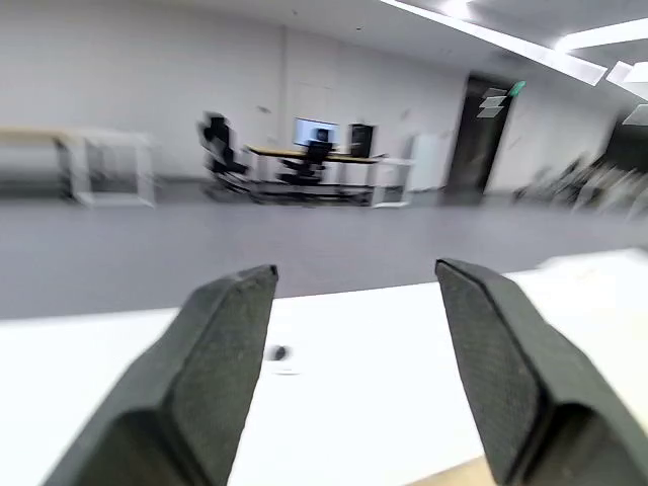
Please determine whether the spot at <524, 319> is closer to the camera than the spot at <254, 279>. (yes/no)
yes
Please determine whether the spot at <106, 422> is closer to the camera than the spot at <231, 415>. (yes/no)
yes
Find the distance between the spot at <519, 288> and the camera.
7.2 centimetres
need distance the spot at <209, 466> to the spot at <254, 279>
4.3 centimetres
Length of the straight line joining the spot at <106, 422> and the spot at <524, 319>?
7.6 centimetres
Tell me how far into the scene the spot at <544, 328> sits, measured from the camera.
6.1 centimetres
